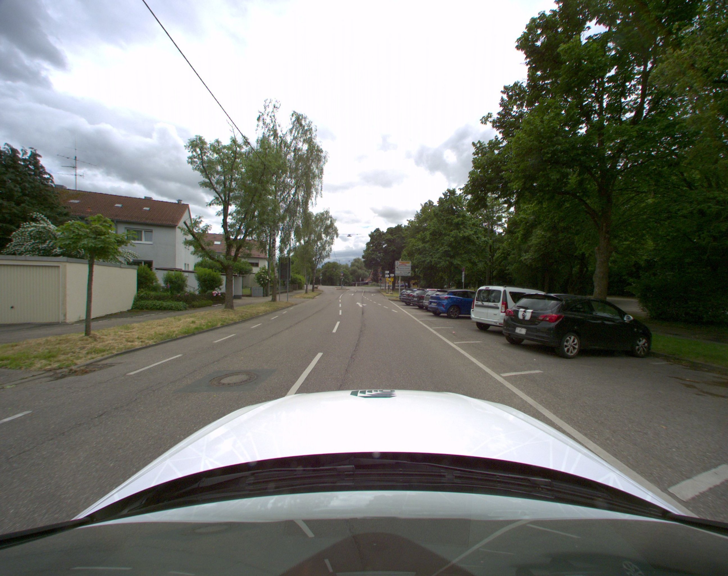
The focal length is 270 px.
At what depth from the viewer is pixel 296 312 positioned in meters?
18.0

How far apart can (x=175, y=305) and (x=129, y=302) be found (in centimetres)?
210

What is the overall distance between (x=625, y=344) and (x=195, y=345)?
1155 cm

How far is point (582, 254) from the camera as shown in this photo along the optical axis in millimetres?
16115

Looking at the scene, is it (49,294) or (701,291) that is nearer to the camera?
(49,294)

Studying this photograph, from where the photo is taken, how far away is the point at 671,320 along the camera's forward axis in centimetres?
1278

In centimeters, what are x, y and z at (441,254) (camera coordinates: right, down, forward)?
(719, -311, 2711)

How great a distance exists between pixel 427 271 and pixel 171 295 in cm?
2329

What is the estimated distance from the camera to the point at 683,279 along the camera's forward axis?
11893mm

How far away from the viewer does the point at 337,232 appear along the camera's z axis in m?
47.3

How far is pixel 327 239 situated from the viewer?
155ft

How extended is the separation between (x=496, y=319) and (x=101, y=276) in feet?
55.1

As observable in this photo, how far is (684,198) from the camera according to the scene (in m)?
10.3

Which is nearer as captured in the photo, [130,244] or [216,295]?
[130,244]

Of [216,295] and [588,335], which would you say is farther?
[216,295]

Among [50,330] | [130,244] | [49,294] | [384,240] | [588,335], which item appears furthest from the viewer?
[384,240]

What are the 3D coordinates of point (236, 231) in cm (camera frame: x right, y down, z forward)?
(-794, -321, 1628)

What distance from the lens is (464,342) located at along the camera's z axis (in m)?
7.41

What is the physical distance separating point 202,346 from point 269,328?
3238 millimetres

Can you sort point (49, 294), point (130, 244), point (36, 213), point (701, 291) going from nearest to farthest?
point (130, 244) → point (49, 294) → point (701, 291) → point (36, 213)

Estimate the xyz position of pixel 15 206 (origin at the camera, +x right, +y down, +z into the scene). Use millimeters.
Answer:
(-21312, -4760, 16422)

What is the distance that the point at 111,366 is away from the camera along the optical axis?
233 inches

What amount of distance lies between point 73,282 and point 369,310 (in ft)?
44.6
